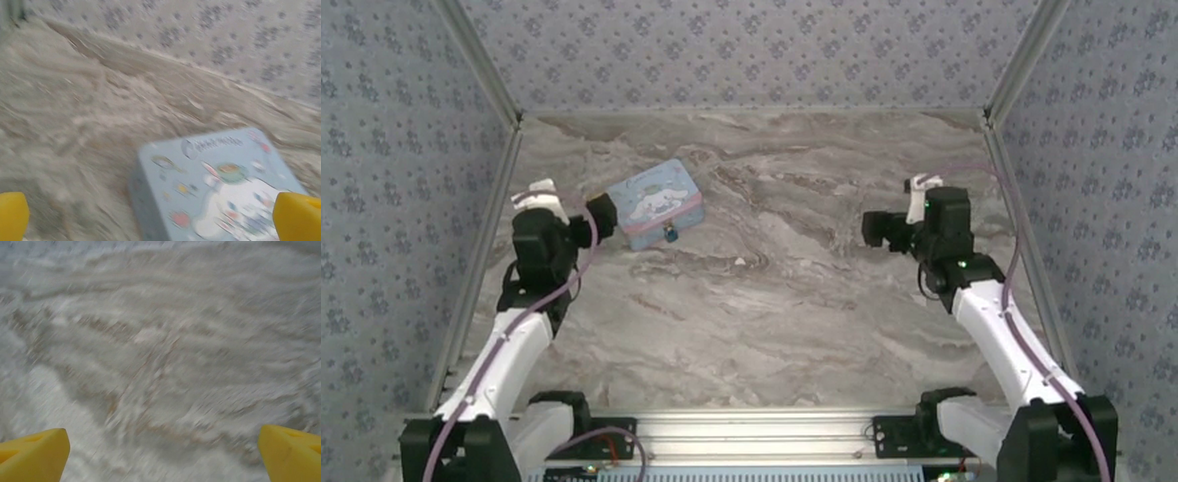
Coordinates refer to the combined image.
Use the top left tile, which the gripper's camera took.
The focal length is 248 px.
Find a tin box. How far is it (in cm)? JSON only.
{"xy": [219, 195], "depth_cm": 23.6}
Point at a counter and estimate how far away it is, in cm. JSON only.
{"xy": [36, 120], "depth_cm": 32.7}
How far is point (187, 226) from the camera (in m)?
0.208
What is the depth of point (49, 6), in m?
0.494
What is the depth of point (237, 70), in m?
0.530
